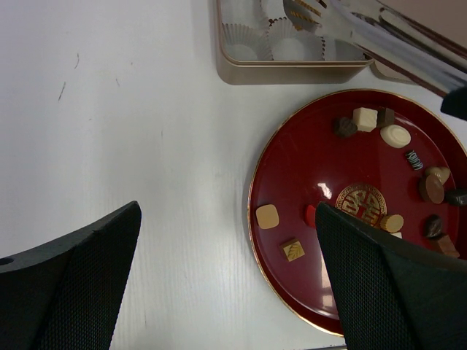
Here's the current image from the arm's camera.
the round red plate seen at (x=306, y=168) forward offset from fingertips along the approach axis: 0.155m
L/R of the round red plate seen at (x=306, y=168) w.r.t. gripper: right
